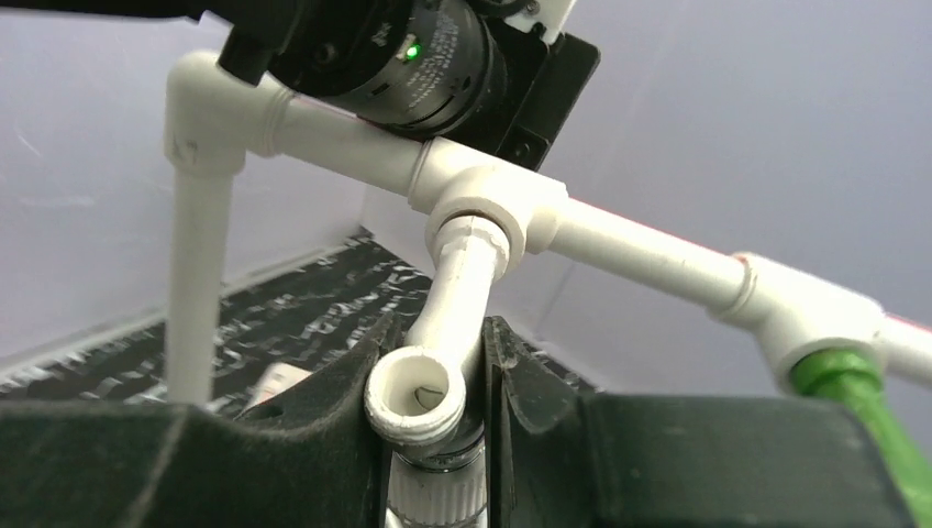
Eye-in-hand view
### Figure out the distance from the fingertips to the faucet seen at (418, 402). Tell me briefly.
About 3.9 cm straight-line.

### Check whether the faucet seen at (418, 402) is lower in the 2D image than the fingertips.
Yes.

